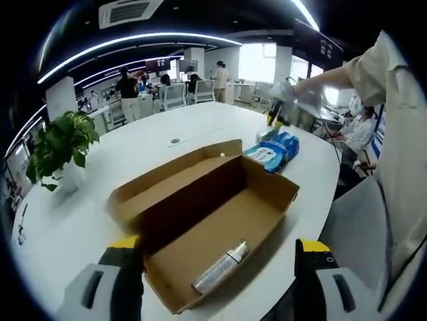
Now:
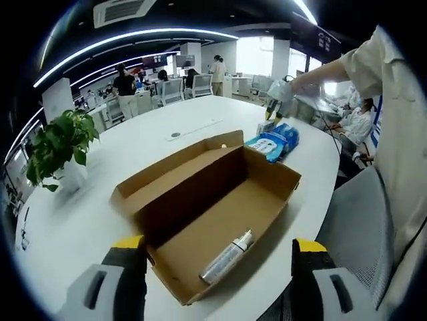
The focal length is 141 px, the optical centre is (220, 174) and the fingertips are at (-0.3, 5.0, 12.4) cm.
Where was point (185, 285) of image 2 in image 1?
[178, 293]
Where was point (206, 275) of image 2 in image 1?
[199, 285]
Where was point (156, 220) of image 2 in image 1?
[151, 227]
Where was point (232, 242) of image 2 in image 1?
[226, 253]
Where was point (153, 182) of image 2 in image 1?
[150, 188]
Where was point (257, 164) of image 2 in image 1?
[255, 175]
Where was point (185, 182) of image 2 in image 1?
[183, 190]
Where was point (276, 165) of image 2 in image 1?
[274, 176]
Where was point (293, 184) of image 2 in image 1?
[291, 195]
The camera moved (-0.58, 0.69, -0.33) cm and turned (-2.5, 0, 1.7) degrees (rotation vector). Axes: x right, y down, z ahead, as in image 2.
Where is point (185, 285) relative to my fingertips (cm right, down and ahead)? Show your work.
In image 1: (178, 293)
Lens distortion: too large to triangulate
Estimated depth ≈ 17.8 cm
Right of the camera ≈ -5.8 cm
Down from the camera ≈ 18.5 cm
Offset = (right, down, depth) − fingertips = (-5.8, 18.5, 17.8) − (-0.3, 5.0, 12.4) = (-5.5, 13.5, 5.4) cm
Would the fingertips close on that exact spot? no
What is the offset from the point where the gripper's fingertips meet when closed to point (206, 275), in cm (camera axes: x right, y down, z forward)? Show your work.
In image 1: (199, 285)
Lens distortion: too large to triangulate
Estimated depth ≈ 17.4 cm
Right of the camera ≈ -2.1 cm
Down from the camera ≈ 15.4 cm
Offset = (right, down, depth) − fingertips = (-2.1, 15.4, 17.4) − (-0.3, 5.0, 12.4) = (-1.8, 10.4, 5.0) cm
Would the fingertips close on that exact spot? no
